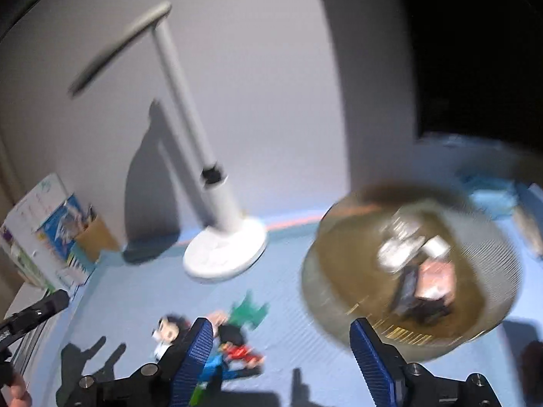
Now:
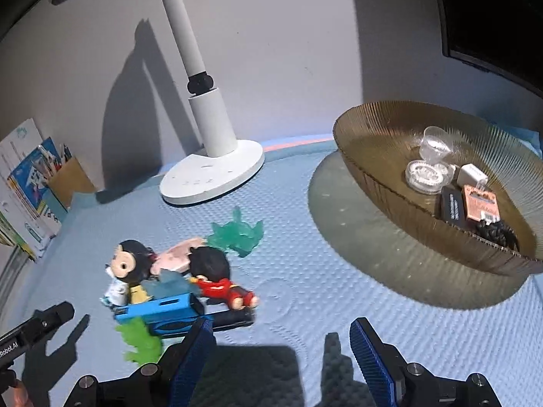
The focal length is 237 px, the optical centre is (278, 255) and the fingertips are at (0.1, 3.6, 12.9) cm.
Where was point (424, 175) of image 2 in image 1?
[390, 256]
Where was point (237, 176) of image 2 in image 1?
[247, 260]
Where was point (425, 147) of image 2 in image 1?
[395, 227]
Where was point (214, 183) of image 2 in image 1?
[229, 265]
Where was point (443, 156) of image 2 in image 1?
[411, 233]
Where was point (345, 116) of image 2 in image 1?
[331, 209]
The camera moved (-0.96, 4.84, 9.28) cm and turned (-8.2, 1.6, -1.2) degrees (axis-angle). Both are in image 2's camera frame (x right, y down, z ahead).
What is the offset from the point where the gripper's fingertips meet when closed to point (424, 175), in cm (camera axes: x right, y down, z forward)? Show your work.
In image 1: (390, 256)
Lens distortion: too large to triangulate
Depth by eye ≈ 21.3 cm
Right of the camera ≈ 16.0 cm
Down from the camera ≈ -8.8 cm
From the fingertips = (right, down, depth) − fingertips = (16.0, -8.8, 21.3) − (0.1, 3.6, 12.9) = (15.9, -12.4, 8.4) cm
Between the fingers? no
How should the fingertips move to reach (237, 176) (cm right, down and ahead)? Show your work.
In image 1: (247, 260)
Lens distortion: too large to triangulate
Depth by eye ≈ 26.6 cm
Right of the camera ≈ -4.8 cm
Down from the camera ≈ -9.4 cm
From the fingertips = (right, down, depth) − fingertips = (-4.8, -9.4, 26.6) − (0.1, 3.6, 12.9) = (-4.9, -13.0, 13.7) cm
Between the fingers? no
